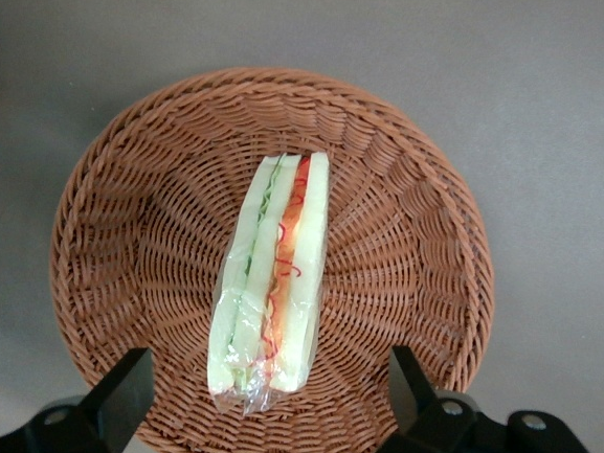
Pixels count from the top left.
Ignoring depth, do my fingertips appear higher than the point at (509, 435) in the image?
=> yes
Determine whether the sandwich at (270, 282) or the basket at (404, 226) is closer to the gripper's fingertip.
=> the sandwich
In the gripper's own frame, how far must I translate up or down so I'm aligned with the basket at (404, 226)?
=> 2.6 cm up
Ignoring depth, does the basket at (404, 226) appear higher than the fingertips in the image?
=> yes
